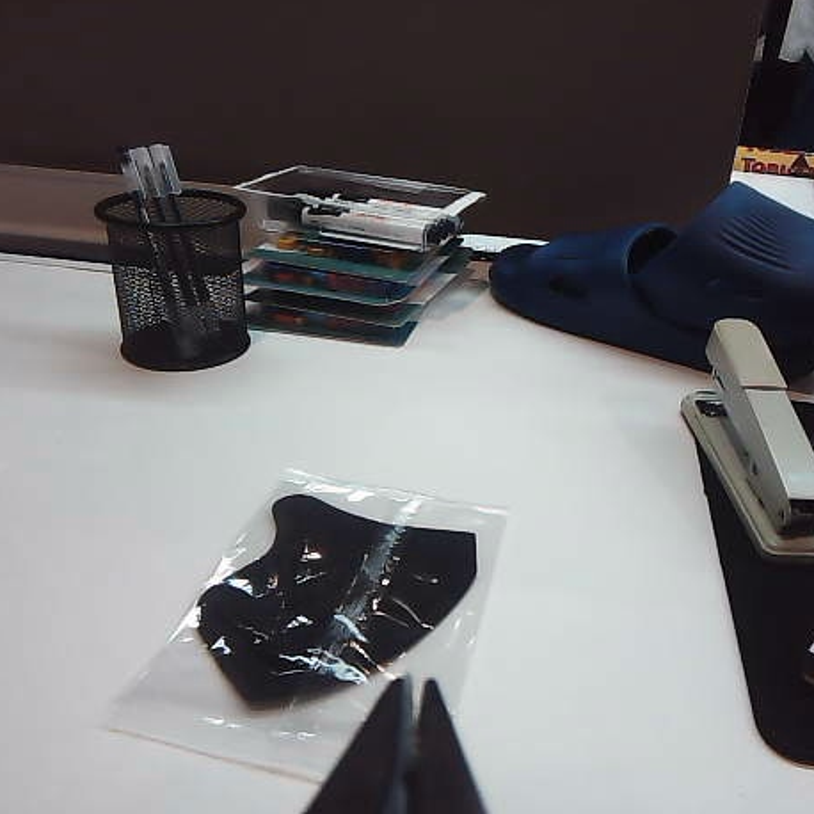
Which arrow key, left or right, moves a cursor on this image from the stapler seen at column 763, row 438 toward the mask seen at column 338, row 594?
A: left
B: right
A
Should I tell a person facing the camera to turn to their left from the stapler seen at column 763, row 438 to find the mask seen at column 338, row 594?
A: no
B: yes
A
